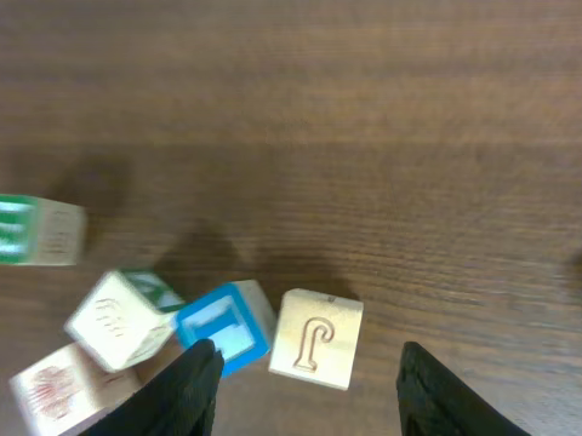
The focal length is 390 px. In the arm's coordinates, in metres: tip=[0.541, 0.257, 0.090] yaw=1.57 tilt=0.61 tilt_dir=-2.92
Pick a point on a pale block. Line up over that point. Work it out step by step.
Pale block: pixel (318, 326)
Spot straight below the gripper: (326, 333)
Gap right in the image ≈ -0.003 m
Gap up in the image ≈ 0.002 m
Image right, in the arm's axes = (cos(yaw), sin(yaw)) = (cos(1.57), sin(1.57)) = (0.001, 1.000)
Image up, in the arm's axes = (-sin(yaw), cos(yaw)) = (-1.000, 0.001)
Move = gap right × image right + gap up × image up = -0.003 × (0.001, 1.000) + 0.002 × (-1.000, 0.001) = (-0.002, -0.003) m
Goal = tip + move = (0.541, 0.257) + (-0.002, -0.003) = (0.539, 0.254) m
Distance to move = √((-0.002)² + (-0.003)²) = 0.004 m
Already lined up (within 0.02 m)? 0.004 < 0.02, so yes
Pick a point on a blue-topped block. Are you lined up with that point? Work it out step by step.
Blue-topped block: pixel (229, 316)
Spot straight below the gripper: (326, 333)
Gap right in the image ≈ -0.037 m
Gap up in the image ≈ 0.005 m
Image right, in the arm's axes = (cos(yaw), sin(yaw)) = (cos(1.57), sin(1.57)) = (0.001, 1.000)
Image up, in the arm's axes = (-sin(yaw), cos(yaw)) = (-1.000, 0.001)
Move = gap right × image right + gap up × image up = -0.037 × (0.001, 1.000) + 0.005 × (-1.000, 0.001) = (-0.005, -0.037) m
Goal = tip + move = (0.541, 0.257) + (-0.005, -0.037) = (0.536, 0.220) m
Distance to move = √((-0.005)² + (-0.037)²) = 0.037 m
Lined up (within 0.02 m)? 0.037 ≥ 0.02, so no
